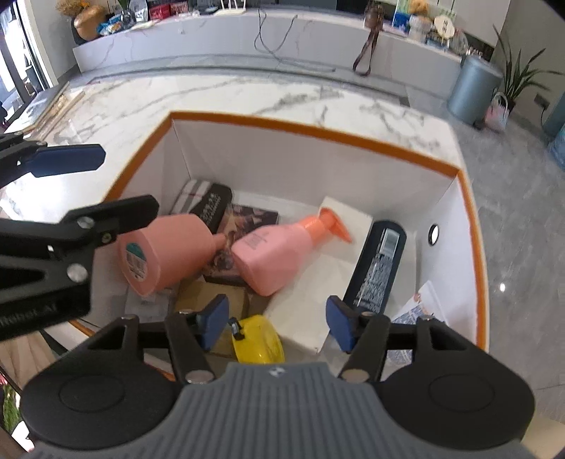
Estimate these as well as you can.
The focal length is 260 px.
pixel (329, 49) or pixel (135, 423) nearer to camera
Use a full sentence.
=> Between pixel (329, 49) and pixel (135, 423), the lens is nearest to pixel (135, 423).
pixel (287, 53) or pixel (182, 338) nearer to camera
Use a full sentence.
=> Between pixel (287, 53) and pixel (182, 338), the lens is nearest to pixel (182, 338).
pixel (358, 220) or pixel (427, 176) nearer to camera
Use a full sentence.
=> Between pixel (358, 220) and pixel (427, 176), the lens is nearest to pixel (427, 176).
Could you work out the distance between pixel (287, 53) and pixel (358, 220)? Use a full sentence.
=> The distance from pixel (287, 53) to pixel (358, 220) is 61.1 inches.
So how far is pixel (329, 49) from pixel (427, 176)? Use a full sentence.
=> A straight line from pixel (329, 49) to pixel (427, 176) would be 58.7 inches long.
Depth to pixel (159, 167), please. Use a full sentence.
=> The distance from the camera to pixel (159, 167) is 9.4 inches.
